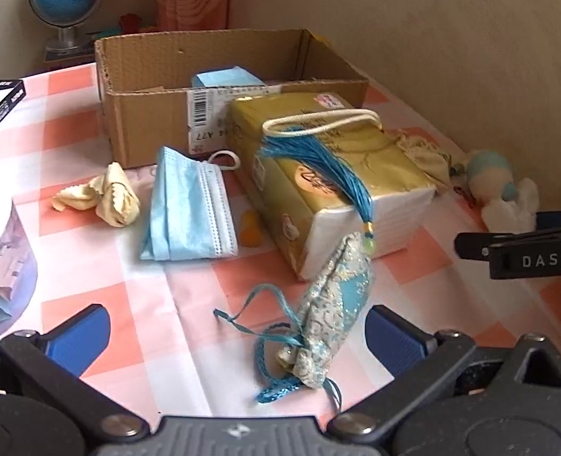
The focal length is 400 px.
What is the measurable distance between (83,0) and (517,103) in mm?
1029

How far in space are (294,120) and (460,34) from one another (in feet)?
0.85

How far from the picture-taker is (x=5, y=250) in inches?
6.85

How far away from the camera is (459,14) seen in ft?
1.18

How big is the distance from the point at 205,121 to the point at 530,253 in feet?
0.80

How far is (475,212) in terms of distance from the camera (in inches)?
12.84

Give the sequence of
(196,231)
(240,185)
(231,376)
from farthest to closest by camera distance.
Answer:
(240,185)
(196,231)
(231,376)

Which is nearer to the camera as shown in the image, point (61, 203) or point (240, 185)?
point (61, 203)

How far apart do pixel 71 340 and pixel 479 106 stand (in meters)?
0.42

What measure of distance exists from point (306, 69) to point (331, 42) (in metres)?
0.20

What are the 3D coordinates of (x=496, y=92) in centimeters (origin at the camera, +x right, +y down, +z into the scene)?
(23.0, -13.8, 35.3)

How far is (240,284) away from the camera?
239 mm

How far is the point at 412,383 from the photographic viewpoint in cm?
7.5

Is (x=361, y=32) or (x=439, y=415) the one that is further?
(x=361, y=32)

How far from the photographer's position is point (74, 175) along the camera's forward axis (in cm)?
28.8

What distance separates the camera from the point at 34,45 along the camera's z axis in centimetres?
98.0

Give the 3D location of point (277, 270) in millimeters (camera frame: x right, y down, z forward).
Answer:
(-2, 27, 251)

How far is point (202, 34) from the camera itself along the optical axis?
36.8 cm

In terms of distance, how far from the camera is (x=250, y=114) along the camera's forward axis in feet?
0.89

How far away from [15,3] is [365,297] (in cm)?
128.1

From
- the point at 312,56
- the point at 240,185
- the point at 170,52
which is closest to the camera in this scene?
the point at 240,185

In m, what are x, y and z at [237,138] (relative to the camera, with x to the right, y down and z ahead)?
(-0.031, -0.066, 0.286)

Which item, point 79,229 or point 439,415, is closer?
point 439,415
